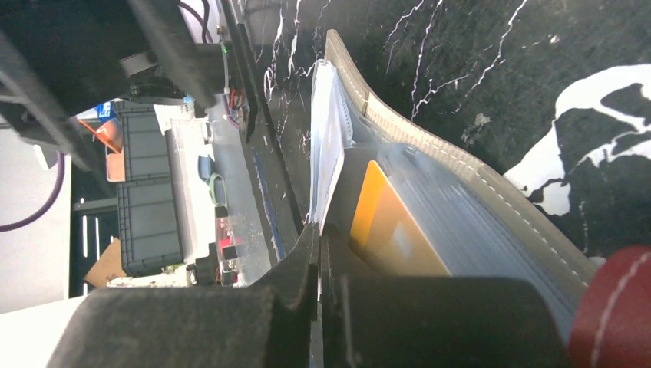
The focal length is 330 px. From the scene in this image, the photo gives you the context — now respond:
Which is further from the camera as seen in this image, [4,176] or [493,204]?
[4,176]

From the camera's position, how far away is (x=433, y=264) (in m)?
0.080

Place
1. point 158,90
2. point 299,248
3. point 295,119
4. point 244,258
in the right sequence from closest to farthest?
1. point 299,248
2. point 295,119
3. point 158,90
4. point 244,258

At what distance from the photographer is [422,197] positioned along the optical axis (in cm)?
9.0

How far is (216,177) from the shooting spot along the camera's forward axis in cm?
77.8

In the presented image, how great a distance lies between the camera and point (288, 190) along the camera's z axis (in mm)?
301

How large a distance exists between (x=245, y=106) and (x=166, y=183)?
2.256m

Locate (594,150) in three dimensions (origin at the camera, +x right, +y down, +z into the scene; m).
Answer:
(0.056, -0.008, 0.069)

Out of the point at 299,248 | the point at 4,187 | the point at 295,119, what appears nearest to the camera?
the point at 299,248

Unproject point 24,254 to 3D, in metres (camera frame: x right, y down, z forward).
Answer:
(-2.056, 0.461, 2.248)

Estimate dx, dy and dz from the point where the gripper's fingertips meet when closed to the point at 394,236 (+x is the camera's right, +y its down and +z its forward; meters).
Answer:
(0.021, -0.005, -0.056)

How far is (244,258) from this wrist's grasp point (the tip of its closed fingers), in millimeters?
533

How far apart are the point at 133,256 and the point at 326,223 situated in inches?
92.58

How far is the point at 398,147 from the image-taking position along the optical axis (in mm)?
105

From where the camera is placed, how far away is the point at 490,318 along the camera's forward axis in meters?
0.031

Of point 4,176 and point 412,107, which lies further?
point 4,176

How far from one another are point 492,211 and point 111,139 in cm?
287.6

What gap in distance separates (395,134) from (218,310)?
97mm

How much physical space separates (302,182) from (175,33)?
0.438 feet

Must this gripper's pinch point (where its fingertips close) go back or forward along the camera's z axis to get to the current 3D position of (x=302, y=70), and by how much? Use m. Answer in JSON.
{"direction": "forward", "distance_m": 0.066}

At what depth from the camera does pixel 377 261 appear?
0.334 ft

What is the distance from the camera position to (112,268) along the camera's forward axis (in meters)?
2.218

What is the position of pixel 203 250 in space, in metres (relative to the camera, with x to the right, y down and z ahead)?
(-0.823, 0.421, 2.220)

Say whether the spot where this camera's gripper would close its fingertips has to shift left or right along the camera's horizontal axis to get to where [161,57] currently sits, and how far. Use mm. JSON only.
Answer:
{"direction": "left", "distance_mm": 79}

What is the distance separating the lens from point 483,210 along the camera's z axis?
0.088 metres

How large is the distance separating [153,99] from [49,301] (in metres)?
2.558
